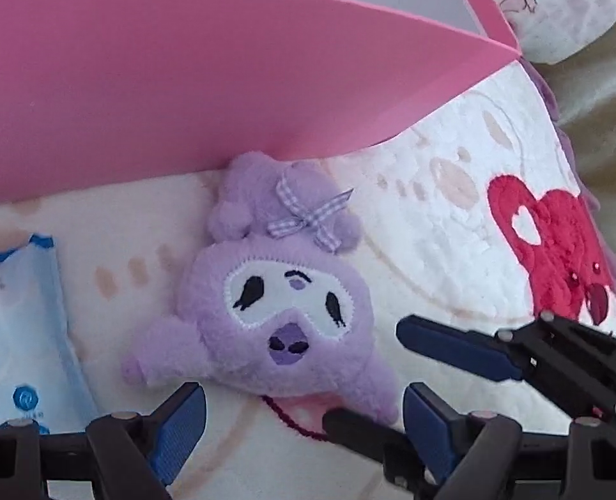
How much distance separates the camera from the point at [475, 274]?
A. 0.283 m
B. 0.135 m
A.
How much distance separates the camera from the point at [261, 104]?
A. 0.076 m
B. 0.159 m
B.
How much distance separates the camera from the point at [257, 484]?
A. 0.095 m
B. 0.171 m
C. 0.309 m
B.
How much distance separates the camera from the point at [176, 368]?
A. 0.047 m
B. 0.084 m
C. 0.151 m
C.
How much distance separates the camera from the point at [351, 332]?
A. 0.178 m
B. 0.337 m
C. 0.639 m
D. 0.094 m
A.
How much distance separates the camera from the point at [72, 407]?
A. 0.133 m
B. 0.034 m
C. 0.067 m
A.
